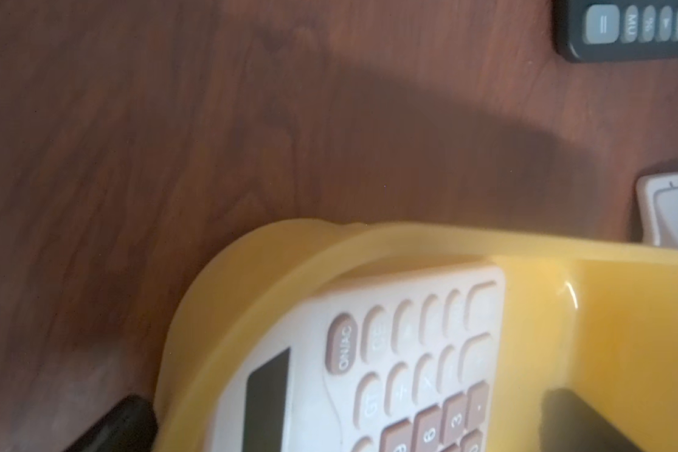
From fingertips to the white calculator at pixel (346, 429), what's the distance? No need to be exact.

About 2 cm

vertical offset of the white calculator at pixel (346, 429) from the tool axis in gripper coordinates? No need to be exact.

Down by 2 cm

